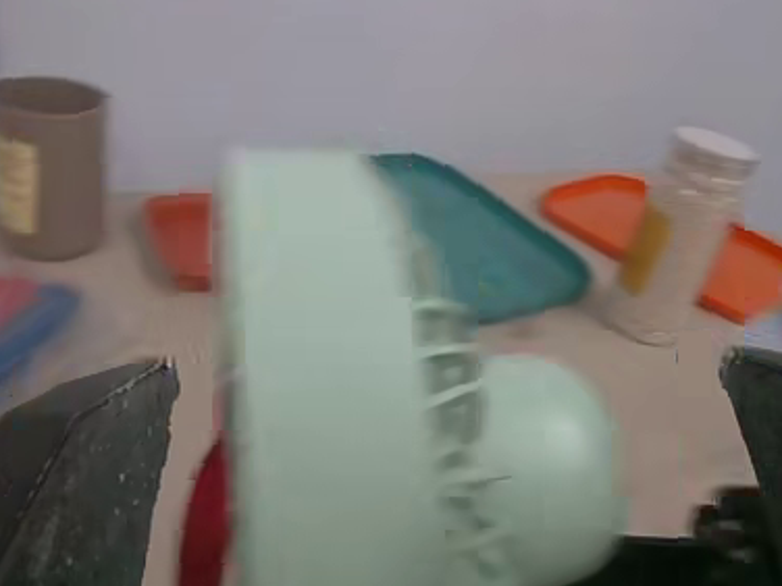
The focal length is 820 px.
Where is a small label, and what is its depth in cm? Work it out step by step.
Location: (11, 154)
Edge pixels: (12, 140), (19, 234)
Apparent span = sqrt((19 - 12)^2 + (234 - 140)^2) = 94 px
Physical span ≈ 5.7 cm
Depth = focal length * physical span / apparent span = 820 * 5.7 / 94 = 49.7 cm
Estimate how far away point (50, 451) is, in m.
0.069
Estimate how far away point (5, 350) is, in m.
0.395
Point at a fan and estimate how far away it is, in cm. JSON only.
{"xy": [423, 485], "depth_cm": 8.8}
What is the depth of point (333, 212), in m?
0.106
